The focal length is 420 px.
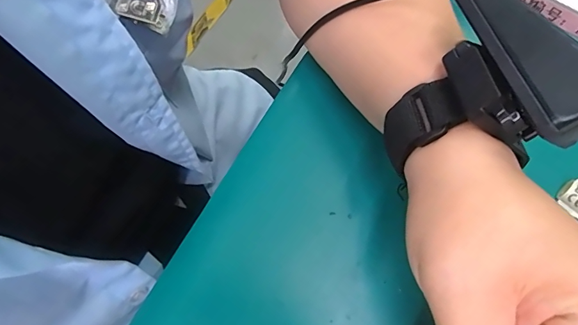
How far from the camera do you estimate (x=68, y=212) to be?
22.5 centimetres

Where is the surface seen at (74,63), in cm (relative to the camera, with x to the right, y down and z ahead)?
(-9.7, -4.5, 20.3)

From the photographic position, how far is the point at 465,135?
0.16 m

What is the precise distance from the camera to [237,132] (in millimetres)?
469

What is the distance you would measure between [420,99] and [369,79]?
0.116 feet

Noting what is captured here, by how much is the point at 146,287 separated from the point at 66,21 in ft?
0.55

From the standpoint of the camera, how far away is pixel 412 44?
0.19 metres

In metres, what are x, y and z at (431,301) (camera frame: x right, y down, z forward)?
(0.050, 0.048, 0.142)

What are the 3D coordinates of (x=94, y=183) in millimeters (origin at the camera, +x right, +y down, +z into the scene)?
(-103, 11, 236)

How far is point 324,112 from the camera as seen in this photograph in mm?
256

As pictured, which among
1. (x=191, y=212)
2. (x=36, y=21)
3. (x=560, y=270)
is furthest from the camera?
(x=191, y=212)

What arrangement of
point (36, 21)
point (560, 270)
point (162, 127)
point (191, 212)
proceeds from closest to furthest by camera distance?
1. point (560, 270)
2. point (36, 21)
3. point (162, 127)
4. point (191, 212)

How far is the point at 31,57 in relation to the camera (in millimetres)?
191

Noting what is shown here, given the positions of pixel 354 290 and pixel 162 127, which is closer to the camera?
pixel 354 290

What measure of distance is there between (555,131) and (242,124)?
0.37 metres

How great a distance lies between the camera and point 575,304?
0.381ft

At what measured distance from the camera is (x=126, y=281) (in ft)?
0.88

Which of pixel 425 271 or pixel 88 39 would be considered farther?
pixel 88 39

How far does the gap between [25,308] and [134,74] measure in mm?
131

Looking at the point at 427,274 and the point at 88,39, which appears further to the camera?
the point at 88,39

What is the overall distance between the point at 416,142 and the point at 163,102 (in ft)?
0.50

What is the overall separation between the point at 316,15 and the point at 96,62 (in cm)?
11.4

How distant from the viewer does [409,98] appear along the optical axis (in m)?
0.18
